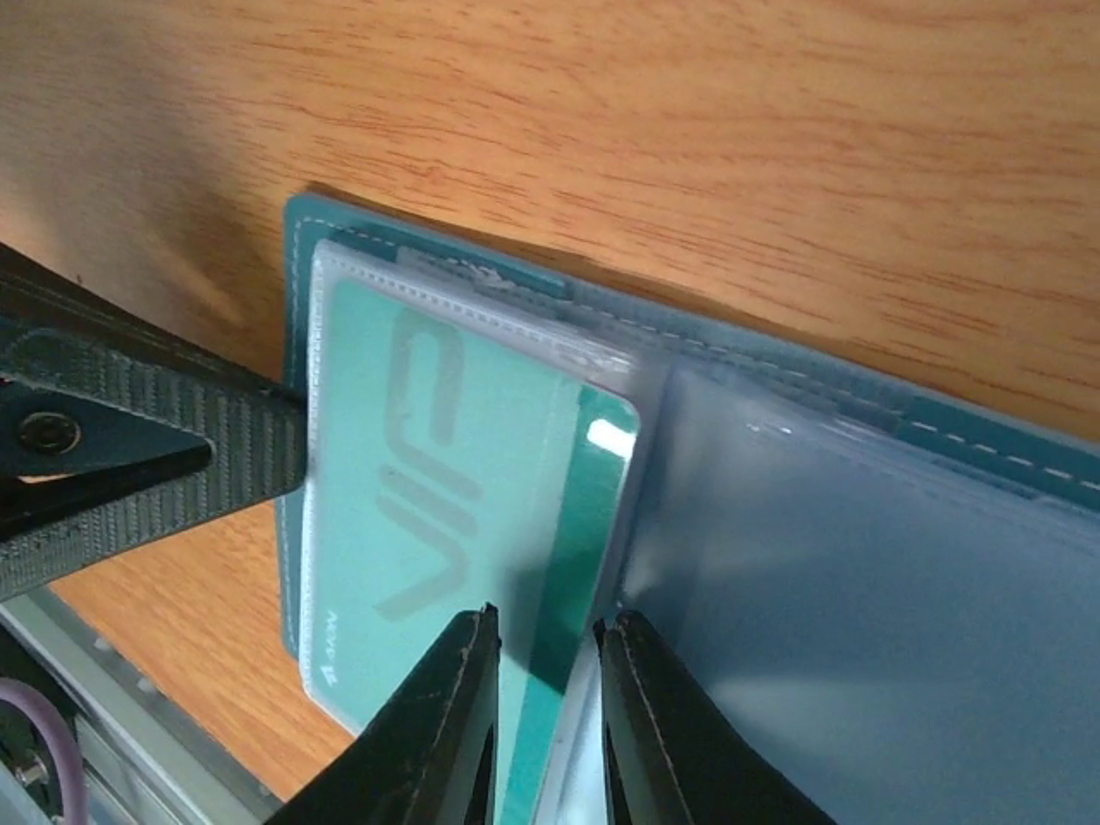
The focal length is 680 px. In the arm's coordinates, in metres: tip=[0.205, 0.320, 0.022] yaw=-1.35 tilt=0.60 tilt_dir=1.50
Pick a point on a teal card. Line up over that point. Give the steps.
Teal card: pixel (468, 473)
Where the gripper would land: (558, 638)
Error right in the image ~ -0.016 m
Error up in the image ~ 0.022 m
Image right, in the arm's axes = (cos(yaw), sin(yaw)) = (cos(-1.35), sin(-1.35)) = (0.219, -0.976)
Image up, in the arm's axes = (-sin(yaw), cos(yaw)) = (0.976, 0.219)
Move = error right * image right + error up * image up = -0.016 * (0.219, -0.976) + 0.022 * (0.976, 0.219) = (0.018, 0.020) m
Target = tip + move = (0.205, 0.320) + (0.018, 0.020) = (0.223, 0.340) m
Length of the move = sqrt(0.018**2 + 0.020**2) = 0.027 m
Lined up already (within 0.02 m)? 0.027 >= 0.02, so no
